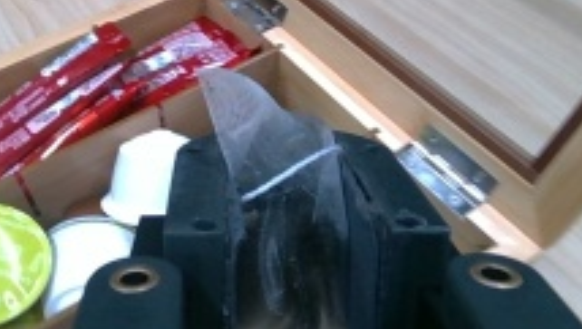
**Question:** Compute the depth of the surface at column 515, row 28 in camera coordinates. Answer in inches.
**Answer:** Depth: 9.7 in.

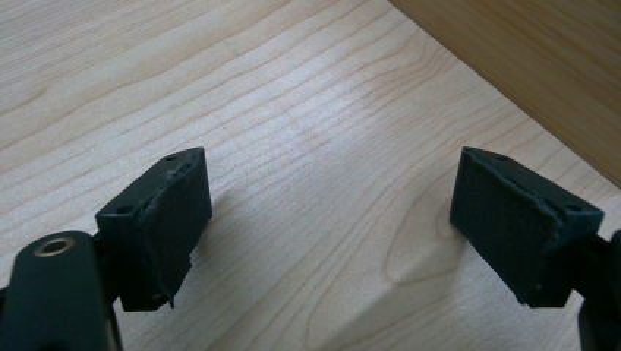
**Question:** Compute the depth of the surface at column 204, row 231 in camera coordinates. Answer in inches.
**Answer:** Depth: 3.9 in.

